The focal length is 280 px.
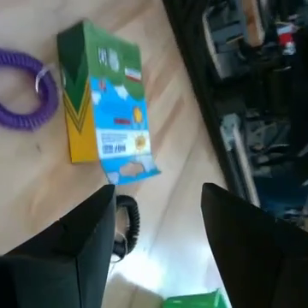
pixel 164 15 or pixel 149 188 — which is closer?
pixel 149 188

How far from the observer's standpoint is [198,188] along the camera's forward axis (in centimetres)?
41.0

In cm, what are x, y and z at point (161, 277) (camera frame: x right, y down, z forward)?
(0.7, 12.7, 28.7)

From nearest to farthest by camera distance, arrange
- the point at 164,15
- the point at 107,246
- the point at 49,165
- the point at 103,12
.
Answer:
the point at 107,246 < the point at 49,165 < the point at 103,12 < the point at 164,15

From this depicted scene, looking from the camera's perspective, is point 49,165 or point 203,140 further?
point 203,140

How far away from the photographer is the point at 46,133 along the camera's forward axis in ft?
0.60

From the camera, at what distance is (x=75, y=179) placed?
20.0 cm

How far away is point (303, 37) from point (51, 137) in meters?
0.23

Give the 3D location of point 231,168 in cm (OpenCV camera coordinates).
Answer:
(13.9, 2.7, 51.0)

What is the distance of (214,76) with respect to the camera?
446mm

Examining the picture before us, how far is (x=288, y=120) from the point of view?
0.841ft

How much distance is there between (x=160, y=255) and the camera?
0.955ft

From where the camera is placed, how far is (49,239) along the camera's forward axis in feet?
0.21

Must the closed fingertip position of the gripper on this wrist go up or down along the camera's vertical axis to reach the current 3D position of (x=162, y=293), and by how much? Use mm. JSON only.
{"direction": "down", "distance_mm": 125}

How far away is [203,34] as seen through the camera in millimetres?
416

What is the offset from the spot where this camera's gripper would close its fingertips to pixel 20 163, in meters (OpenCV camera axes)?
(-0.084, -0.012, 0.052)

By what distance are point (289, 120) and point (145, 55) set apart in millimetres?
166

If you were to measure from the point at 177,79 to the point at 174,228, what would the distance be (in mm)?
202

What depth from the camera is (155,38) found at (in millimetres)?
344

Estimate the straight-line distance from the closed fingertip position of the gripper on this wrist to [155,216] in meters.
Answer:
0.19

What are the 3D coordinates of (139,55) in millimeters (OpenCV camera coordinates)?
(-13, -87, 246)

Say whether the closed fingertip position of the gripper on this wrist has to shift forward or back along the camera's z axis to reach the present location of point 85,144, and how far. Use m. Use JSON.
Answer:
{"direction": "forward", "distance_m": 0.079}

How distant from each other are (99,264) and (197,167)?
1.128 ft

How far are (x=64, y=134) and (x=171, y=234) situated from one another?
0.18 metres

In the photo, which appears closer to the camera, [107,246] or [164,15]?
[107,246]

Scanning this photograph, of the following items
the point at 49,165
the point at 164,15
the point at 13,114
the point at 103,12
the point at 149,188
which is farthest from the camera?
the point at 164,15

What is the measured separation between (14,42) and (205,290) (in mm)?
372
